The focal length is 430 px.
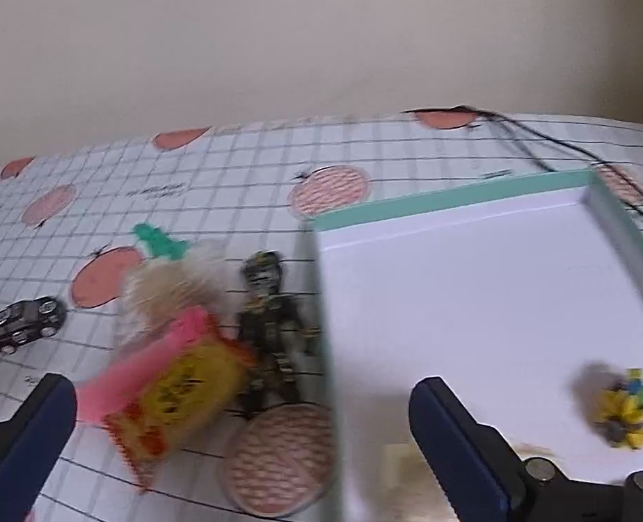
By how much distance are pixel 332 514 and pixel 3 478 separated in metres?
0.171

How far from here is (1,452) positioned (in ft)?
0.195

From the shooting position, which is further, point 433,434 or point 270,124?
point 270,124

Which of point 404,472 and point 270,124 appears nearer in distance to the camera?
point 404,472

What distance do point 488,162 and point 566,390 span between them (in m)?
0.209

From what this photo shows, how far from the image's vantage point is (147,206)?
0.379 meters

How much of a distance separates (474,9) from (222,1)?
266mm

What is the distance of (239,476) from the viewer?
207mm

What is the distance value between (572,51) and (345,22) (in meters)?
0.257

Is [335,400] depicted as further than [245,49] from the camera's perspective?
No

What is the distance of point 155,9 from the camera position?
397mm

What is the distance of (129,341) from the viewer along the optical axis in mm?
247

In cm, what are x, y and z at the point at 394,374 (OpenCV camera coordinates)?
(4.3, 6.4, 23.5)

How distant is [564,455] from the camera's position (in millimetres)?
185

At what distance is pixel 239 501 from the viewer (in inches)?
7.79

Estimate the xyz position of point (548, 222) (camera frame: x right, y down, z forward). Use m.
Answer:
(0.173, -0.027, 0.290)

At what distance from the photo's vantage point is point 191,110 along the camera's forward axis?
0.487 meters

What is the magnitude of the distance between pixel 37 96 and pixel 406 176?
521 millimetres

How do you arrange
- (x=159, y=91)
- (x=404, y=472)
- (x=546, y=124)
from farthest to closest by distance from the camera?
1. (x=159, y=91)
2. (x=546, y=124)
3. (x=404, y=472)

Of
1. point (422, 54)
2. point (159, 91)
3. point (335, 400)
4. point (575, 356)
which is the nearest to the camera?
point (335, 400)

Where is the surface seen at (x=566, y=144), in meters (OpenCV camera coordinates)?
(0.229, -0.102, 0.337)

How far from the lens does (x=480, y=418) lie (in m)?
0.210

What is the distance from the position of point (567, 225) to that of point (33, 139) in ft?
2.318
